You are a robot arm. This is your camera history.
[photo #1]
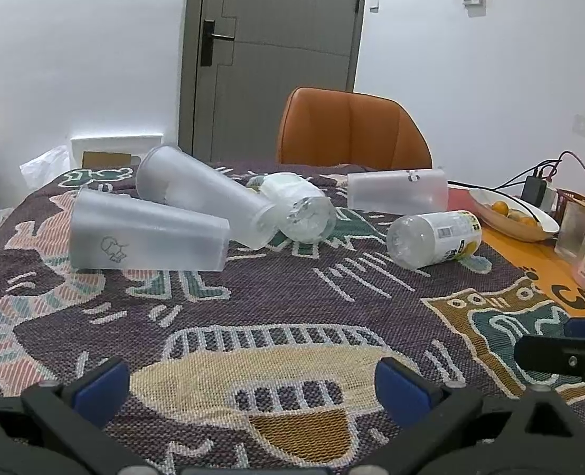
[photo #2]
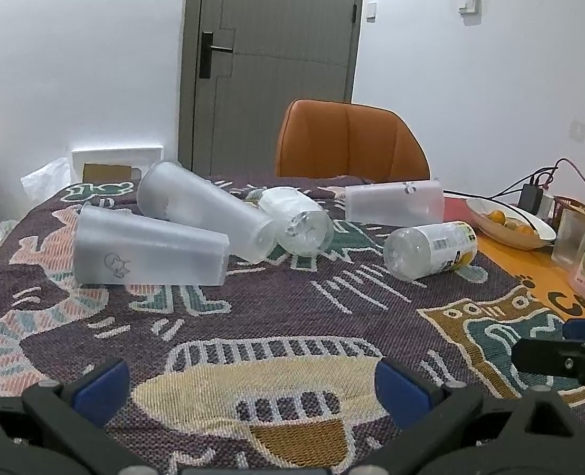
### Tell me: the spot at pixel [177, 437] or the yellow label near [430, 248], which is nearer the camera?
The spot at pixel [177, 437].

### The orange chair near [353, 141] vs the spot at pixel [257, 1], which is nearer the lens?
The orange chair near [353, 141].

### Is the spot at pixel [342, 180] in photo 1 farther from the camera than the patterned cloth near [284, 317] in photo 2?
Yes.

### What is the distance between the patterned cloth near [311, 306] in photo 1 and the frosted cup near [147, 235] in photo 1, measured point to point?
About 16.4 centimeters.

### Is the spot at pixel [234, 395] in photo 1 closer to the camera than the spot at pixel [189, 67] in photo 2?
Yes.

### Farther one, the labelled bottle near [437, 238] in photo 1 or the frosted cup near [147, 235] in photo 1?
The labelled bottle.

